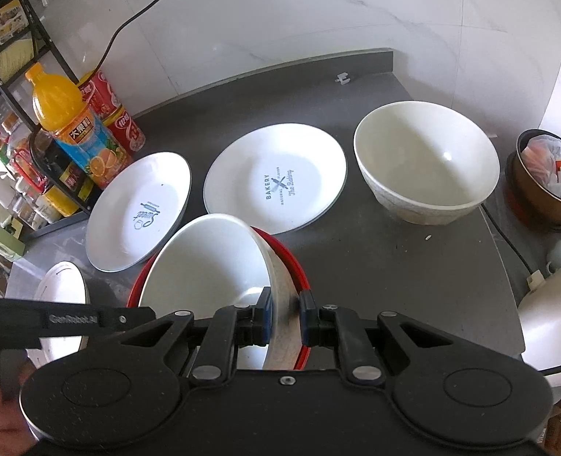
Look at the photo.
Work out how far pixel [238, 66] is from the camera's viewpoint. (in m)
About 0.428 m
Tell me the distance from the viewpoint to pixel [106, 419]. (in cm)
About 3.5 cm
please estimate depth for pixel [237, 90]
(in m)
About 0.454 m
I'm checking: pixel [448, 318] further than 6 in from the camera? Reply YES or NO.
YES
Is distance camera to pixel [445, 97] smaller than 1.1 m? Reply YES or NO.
YES
